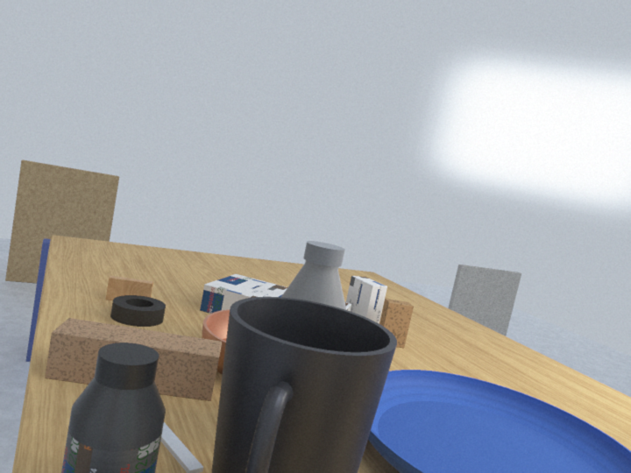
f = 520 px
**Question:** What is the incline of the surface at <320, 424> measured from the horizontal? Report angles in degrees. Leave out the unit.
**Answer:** 86

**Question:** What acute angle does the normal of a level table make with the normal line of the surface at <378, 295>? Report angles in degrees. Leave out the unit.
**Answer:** 90

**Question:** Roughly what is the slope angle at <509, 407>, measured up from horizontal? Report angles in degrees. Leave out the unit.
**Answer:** 35

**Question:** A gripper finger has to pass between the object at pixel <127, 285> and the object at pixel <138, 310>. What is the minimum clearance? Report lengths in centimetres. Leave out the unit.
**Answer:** 2.6

